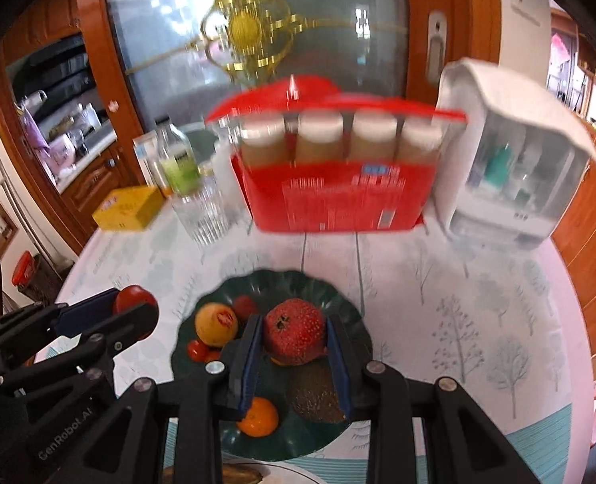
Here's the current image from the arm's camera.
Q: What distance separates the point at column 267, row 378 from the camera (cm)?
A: Maybe 24.8 cm.
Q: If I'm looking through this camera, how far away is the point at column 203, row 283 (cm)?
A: About 35.2 cm from the camera.
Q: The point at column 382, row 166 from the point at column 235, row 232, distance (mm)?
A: Somewhere around 266 mm.
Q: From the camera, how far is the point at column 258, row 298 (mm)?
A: Close to 314 mm.
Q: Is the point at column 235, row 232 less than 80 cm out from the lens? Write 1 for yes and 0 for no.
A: 1
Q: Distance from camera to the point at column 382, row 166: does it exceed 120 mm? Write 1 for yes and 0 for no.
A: 1
